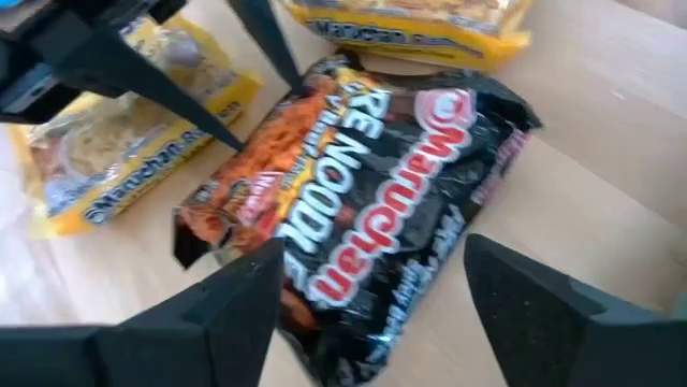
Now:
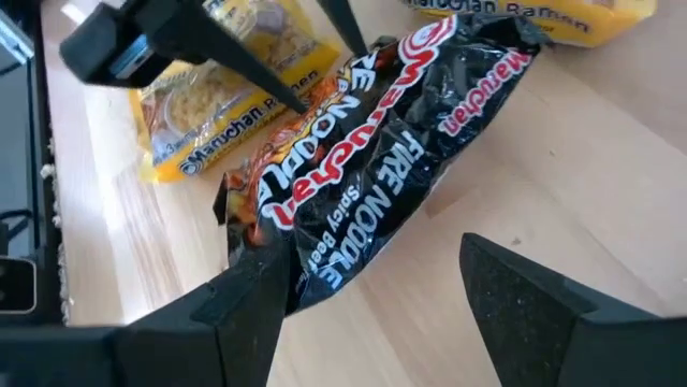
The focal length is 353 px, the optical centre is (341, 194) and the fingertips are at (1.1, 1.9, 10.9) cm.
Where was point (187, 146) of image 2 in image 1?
[92, 191]
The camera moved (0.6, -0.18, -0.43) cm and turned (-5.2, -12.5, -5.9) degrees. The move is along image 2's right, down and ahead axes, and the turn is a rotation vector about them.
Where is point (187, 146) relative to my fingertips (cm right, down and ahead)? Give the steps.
Match in image 1: (92, 191)
Lens distortion: small
Without the rotation = (92, 191) rotated by (5.2, 12.5, 5.9) degrees = (195, 142)
Disparity in x = 195 − 187 = 8 px, too small to triangulate
Depth ≈ 22.0 cm
Right of the camera = (x − centre x) × depth / focal length = (187 − 341) × 22.0 / 353 = -9.6 cm
Down from the camera = (y − centre y) × depth / focal length = (146 − 194) × 22.0 / 353 = -3.0 cm
Offset = (right, down, depth) − fingertips = (-9.6, -3.0, 22.0) − (1.1, 1.9, 10.9) = (-10.7, -4.9, 11.1) cm
Between the fingers? no
